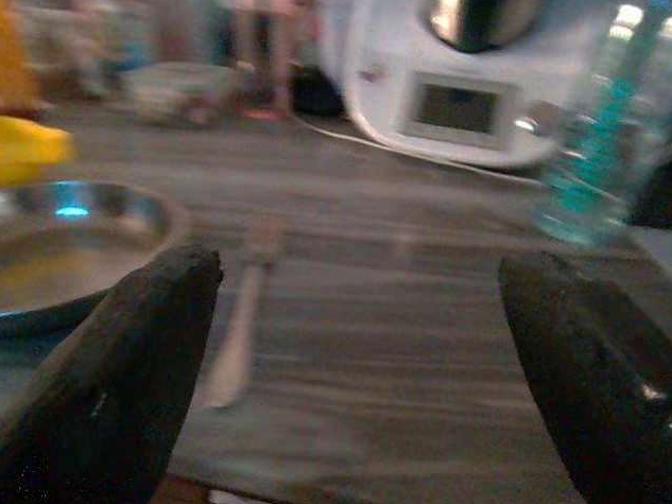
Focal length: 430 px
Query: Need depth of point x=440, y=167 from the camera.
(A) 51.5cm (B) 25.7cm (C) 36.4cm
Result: (A)
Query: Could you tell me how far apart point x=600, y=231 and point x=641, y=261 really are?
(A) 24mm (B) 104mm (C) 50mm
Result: (C)
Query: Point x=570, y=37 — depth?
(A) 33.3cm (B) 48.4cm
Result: (B)
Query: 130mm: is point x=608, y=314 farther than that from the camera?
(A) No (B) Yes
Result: (A)
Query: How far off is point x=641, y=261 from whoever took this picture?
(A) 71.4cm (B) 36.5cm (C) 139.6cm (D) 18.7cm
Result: (B)
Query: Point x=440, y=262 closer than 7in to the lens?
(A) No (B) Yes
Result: (A)
